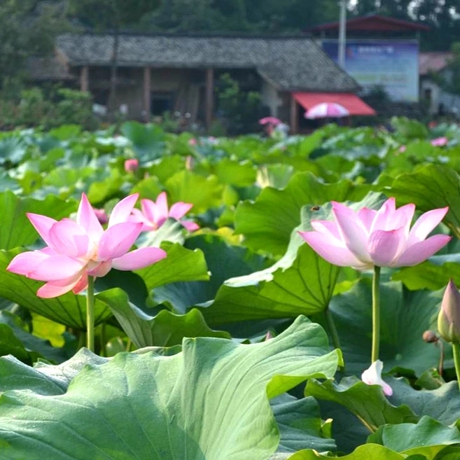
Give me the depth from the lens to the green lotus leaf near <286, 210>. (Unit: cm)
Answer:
279 cm
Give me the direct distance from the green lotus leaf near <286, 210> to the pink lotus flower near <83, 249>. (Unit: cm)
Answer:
44 cm
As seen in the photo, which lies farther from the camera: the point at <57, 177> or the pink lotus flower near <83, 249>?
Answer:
the point at <57, 177>
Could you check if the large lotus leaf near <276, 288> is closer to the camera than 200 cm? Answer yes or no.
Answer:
no
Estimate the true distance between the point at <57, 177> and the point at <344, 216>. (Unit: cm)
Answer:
108 cm
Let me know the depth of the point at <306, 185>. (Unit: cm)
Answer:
280 cm
